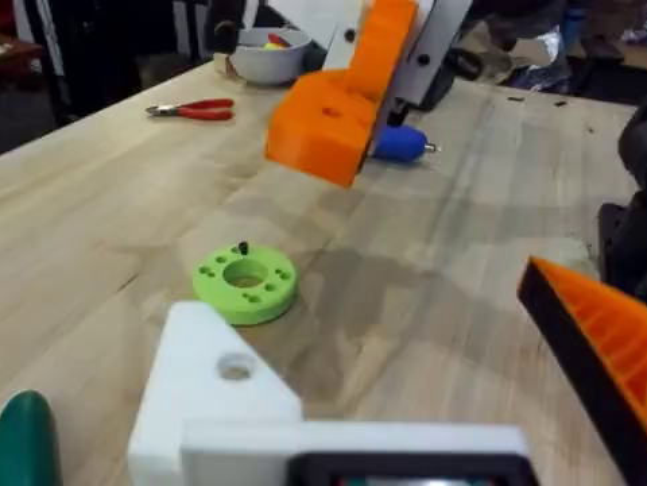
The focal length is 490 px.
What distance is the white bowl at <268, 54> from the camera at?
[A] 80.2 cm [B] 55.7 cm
A
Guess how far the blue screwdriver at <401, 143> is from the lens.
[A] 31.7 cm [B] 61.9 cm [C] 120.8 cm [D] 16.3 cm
B
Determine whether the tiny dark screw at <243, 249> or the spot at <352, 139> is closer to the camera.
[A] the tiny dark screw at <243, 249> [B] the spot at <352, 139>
B
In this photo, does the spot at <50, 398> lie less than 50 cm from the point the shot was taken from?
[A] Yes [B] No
A
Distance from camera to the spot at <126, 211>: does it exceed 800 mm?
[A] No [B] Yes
A
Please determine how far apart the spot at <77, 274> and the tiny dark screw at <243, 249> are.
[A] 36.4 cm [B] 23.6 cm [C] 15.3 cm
C
